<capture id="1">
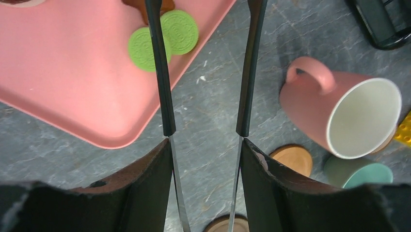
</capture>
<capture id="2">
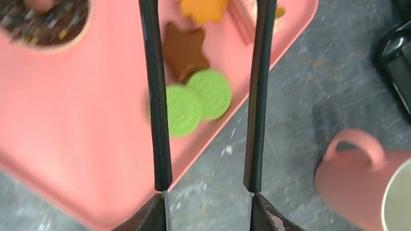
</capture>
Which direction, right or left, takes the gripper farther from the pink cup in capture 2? left
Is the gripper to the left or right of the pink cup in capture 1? left
